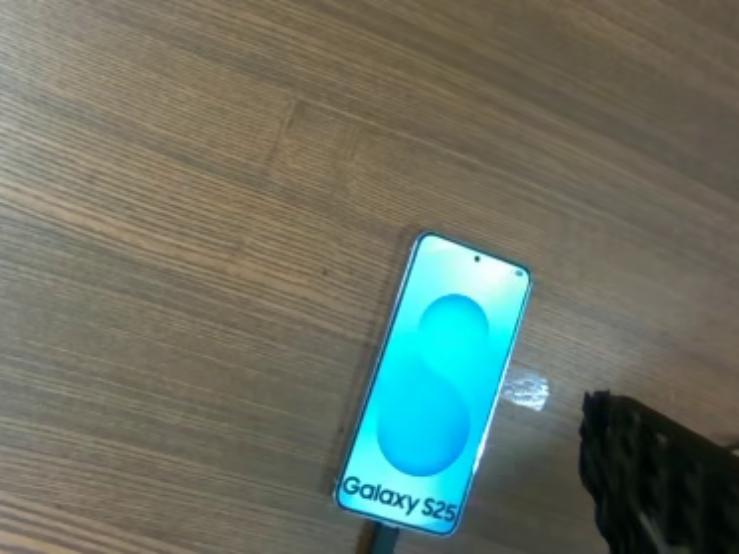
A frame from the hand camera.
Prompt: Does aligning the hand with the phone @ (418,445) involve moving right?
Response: yes

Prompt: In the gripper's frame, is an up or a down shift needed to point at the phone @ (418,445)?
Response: Shift down.

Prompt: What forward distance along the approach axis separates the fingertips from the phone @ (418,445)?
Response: I'd say 6.6 in.

